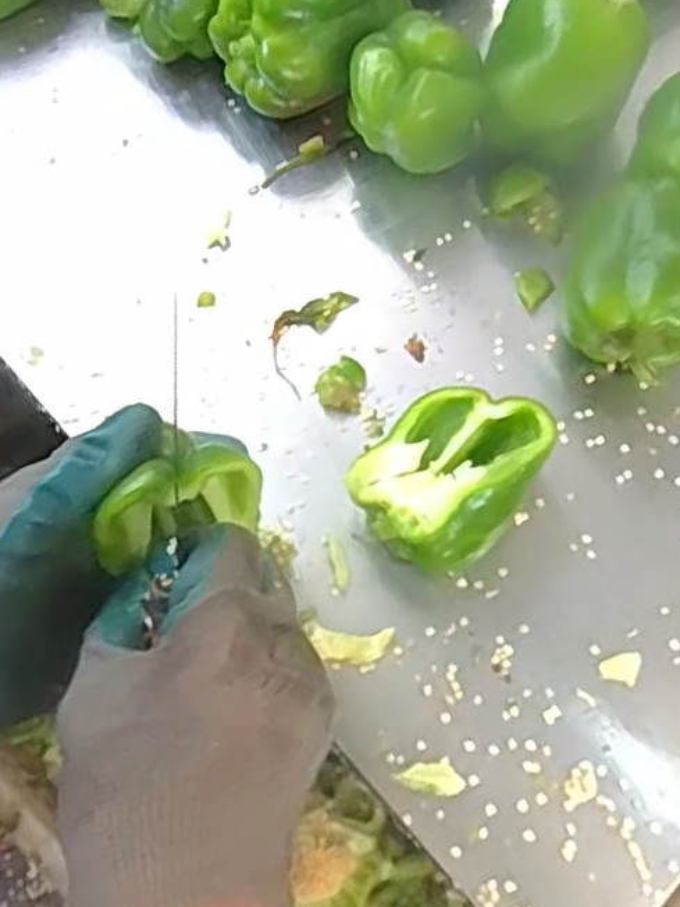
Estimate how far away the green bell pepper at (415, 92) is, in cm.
53.3
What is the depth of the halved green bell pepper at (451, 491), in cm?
43.8
